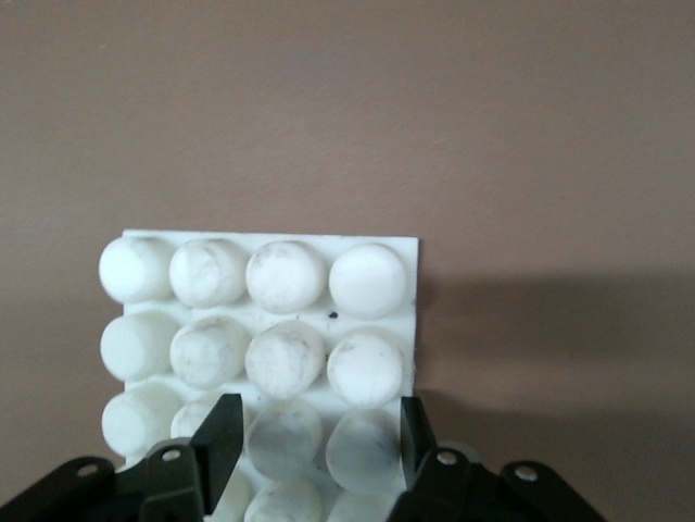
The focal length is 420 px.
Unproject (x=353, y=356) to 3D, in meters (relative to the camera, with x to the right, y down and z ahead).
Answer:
(0.001, 0.031, 0.142)

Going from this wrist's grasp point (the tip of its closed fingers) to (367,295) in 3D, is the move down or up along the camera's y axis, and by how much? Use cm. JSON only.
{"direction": "up", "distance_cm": 4.9}

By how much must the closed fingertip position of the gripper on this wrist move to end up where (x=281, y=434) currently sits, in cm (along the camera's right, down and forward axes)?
(-1.3, 0.1, -1.6)

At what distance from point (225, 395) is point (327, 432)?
4.0cm

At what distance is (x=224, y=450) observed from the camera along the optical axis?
13.6 cm

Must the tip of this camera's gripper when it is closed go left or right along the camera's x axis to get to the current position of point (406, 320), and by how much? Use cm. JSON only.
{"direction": "right", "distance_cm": 3.1}

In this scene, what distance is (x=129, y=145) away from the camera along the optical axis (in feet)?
0.630

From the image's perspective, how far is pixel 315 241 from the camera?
155mm

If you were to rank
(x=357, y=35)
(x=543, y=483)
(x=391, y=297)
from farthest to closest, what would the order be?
(x=357, y=35) → (x=391, y=297) → (x=543, y=483)

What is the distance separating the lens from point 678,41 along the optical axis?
141 mm

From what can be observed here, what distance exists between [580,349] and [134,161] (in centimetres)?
20.3

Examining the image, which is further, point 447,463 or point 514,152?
point 514,152

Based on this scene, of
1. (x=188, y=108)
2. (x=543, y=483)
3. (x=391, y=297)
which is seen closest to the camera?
(x=543, y=483)

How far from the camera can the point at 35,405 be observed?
0.692 ft

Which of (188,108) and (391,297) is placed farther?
(188,108)

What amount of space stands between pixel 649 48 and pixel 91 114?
23.1 centimetres

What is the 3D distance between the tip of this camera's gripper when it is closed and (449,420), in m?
0.050

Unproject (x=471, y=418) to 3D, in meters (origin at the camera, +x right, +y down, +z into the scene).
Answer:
(0.047, 0.060, 0.162)

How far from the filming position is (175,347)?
0.507 ft

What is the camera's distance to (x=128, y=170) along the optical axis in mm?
193

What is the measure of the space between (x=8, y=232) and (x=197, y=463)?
0.578 feet

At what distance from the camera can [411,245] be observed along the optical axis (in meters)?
0.154

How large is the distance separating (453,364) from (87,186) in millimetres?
185

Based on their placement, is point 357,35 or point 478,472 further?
point 357,35

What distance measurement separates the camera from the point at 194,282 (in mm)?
151

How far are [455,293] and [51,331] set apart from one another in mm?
195

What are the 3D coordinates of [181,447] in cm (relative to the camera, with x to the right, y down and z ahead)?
(-4.8, 5.2, 11.9)
